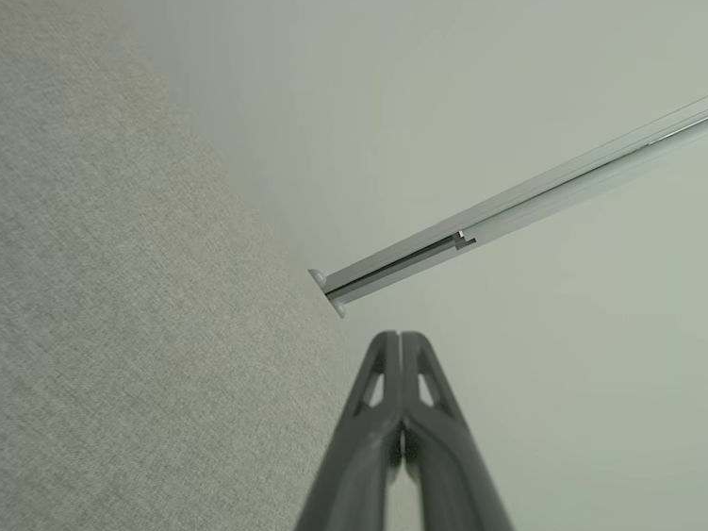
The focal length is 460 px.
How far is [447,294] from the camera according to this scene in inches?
32.07

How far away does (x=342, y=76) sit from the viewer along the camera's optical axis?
68.7cm

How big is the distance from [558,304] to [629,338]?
0.526ft

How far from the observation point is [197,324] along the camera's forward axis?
26.4 cm

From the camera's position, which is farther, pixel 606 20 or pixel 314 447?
pixel 606 20

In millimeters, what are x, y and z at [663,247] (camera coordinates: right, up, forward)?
(517, 33, 723)

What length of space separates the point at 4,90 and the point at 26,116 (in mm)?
13

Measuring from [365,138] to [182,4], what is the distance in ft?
0.970

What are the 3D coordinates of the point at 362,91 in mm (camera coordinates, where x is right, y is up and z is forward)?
(14, 249, 692)

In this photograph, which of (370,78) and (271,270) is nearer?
(271,270)

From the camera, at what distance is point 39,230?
208 millimetres

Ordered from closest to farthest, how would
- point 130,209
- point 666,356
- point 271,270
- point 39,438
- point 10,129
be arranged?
point 39,438 < point 10,129 < point 130,209 < point 271,270 < point 666,356

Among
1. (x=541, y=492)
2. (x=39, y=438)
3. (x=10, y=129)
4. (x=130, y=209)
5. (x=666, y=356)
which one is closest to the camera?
(x=39, y=438)

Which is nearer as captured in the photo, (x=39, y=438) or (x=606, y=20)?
(x=39, y=438)

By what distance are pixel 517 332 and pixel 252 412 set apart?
0.667m

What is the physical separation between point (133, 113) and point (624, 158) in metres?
0.670

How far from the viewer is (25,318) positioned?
18.4 centimetres

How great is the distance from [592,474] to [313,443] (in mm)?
920

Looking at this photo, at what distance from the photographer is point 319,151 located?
0.737 meters

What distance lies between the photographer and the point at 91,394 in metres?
0.191

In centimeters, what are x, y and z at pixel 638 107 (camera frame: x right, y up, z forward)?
(41.4, 23.2, 64.8)

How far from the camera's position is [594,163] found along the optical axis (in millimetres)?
691

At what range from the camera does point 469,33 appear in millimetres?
642
